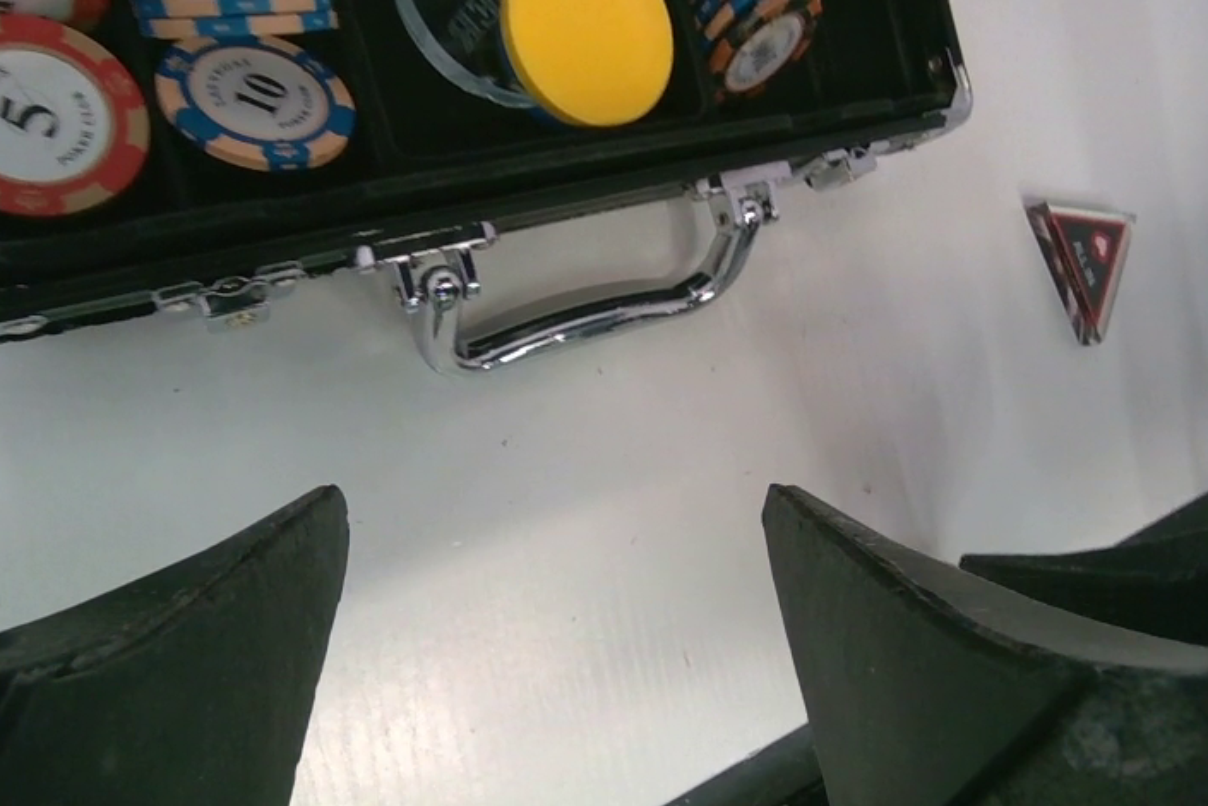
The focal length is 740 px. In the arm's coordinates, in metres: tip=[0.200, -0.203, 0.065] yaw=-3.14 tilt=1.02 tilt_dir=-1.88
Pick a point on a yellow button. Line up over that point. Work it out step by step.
Yellow button: at (588, 47)
Spot straight below the gripper: (460, 492)
Error right in the picture ~ 0.023 m
Error up in the picture ~ 0.117 m
Picture right, in the arm's axes = (cos(yaw), sin(yaw)) = (cos(-3.14), sin(-3.14)) = (-1.000, -0.002)
Picture up, in the arm's axes = (-sin(yaw), cos(yaw)) = (0.002, -1.000)
Move = error right * picture right + error up * picture up = 0.023 * (-1.000, -0.002) + 0.117 * (0.002, -1.000) = (-0.023, -0.117) m
Target = tip + move = (0.200, -0.203) + (-0.023, -0.117) = (0.177, -0.320) m
Length of the move = sqrt((-0.023)**2 + (-0.117)**2) = 0.119 m
Lined up before the move (within 0.02 m)? 0.119 >= 0.02, so no
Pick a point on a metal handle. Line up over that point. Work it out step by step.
Metal handle: at (739, 198)
Spot straight below the gripper: (460, 492)
Error right in the picture ~ 0.069 m
Error up in the picture ~ 0.082 m
Picture right, in the arm's axes = (cos(yaw), sin(yaw)) = (cos(-3.14), sin(-3.14)) = (-1.000, -0.002)
Picture up, in the arm's axes = (-sin(yaw), cos(yaw)) = (0.002, -1.000)
Move = error right * picture right + error up * picture up = 0.069 * (-1.000, -0.002) + 0.082 * (0.002, -1.000) = (-0.069, -0.082) m
Target = tip + move = (0.200, -0.203) + (-0.069, -0.082) = (0.131, -0.285) m
Length of the move = sqrt((-0.069)**2 + (-0.082)**2) = 0.107 m
Lined up before the move (within 0.02 m)? 0.107 >= 0.02, so no
